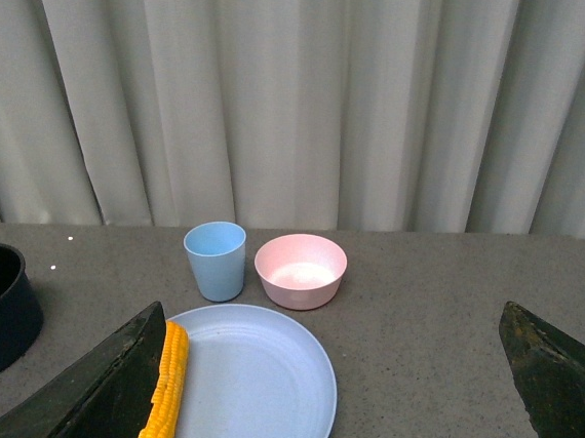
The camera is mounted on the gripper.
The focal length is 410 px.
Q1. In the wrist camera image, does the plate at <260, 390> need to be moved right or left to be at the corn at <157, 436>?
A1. Left.

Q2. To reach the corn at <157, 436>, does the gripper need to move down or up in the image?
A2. Down.

